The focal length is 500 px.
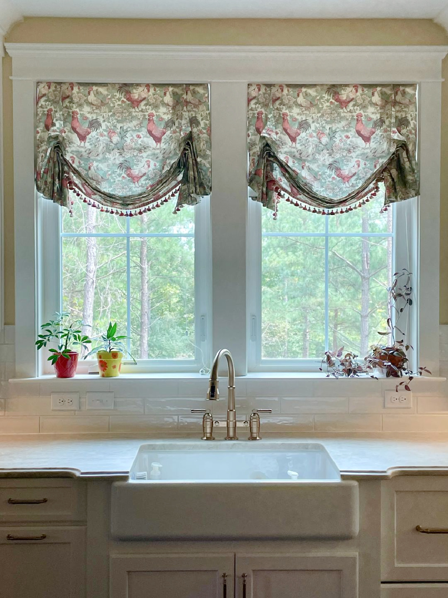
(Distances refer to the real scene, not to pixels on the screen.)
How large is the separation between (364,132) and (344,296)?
0.79 m

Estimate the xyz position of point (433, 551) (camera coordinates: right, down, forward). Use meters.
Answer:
(0.76, 0.91, 1.80)

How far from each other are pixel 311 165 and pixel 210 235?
59 cm

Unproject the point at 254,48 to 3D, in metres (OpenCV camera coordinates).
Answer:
(0.14, -1.16, 2.30)

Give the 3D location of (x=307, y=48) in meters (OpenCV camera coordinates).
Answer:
(0.39, -1.16, 2.31)

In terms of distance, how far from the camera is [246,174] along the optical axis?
2.35 m

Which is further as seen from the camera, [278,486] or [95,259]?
[95,259]

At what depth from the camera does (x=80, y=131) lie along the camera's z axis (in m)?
2.35

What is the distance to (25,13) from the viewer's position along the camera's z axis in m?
2.28

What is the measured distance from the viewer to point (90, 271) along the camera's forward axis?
8.09ft

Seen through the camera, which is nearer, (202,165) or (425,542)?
(425,542)

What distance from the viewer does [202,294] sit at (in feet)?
8.05

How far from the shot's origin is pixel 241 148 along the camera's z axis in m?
2.34

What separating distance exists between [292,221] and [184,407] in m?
1.05

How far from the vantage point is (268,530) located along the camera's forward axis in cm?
173

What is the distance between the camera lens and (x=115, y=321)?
2471mm

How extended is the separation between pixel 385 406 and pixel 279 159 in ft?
4.14

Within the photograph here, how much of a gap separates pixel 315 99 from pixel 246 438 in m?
1.62

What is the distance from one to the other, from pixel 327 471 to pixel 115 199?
152cm

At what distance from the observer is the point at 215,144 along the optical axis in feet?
7.68

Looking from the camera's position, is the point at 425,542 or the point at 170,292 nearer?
the point at 425,542
